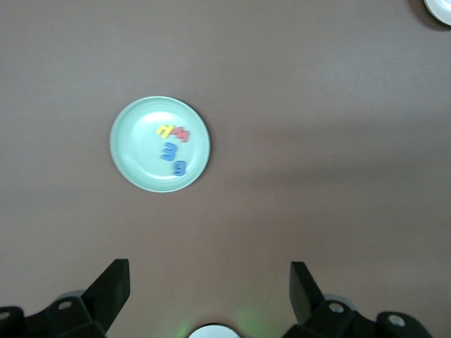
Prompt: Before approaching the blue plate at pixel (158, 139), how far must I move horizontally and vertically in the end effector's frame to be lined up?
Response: left 0.135 meters, up 0.095 meters

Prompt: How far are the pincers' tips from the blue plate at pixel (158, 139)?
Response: 0.449 meters

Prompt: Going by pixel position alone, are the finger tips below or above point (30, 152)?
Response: below

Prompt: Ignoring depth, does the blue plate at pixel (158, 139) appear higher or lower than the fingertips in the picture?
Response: higher

